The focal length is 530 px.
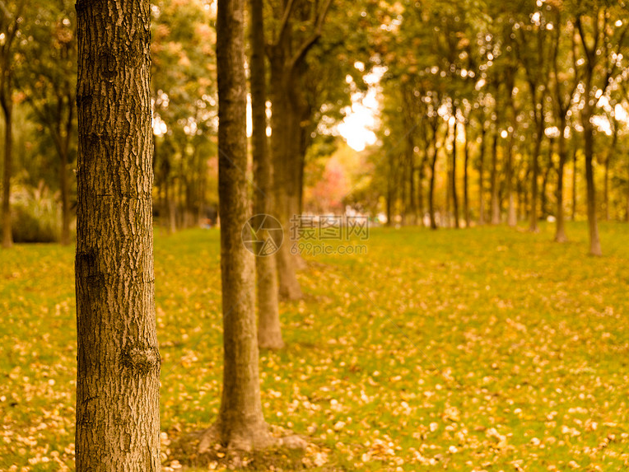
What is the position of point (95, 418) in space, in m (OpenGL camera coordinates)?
(-1.54, -1.28, -3.69)

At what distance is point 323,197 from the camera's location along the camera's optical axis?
70345 mm

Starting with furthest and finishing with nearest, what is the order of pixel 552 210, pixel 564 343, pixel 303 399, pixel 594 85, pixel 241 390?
pixel 552 210, pixel 594 85, pixel 564 343, pixel 303 399, pixel 241 390

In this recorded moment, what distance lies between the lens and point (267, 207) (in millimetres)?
11944

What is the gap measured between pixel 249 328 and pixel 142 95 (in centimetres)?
485

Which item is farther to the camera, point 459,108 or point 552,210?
point 552,210

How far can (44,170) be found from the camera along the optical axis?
106 ft

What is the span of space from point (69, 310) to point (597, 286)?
52.8ft

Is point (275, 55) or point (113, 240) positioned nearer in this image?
point (113, 240)

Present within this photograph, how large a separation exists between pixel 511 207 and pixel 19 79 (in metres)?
27.7

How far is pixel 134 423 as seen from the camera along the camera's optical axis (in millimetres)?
3765

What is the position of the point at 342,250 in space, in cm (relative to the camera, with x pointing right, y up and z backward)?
(128, -65, -2459)

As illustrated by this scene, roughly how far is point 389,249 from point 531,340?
11669mm

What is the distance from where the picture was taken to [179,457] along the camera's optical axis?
7219mm

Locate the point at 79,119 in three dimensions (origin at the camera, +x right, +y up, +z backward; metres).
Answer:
(-1.57, 0.77, -3.50)

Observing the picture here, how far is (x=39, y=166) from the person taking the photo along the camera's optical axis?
32.2 metres

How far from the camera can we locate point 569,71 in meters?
33.0

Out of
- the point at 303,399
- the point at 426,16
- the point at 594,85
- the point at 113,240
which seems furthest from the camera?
the point at 594,85

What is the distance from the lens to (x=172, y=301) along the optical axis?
49.3 feet

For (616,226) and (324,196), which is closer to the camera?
(616,226)

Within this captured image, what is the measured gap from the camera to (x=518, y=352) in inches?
493

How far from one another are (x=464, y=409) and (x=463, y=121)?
101 ft

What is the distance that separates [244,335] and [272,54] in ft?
28.5
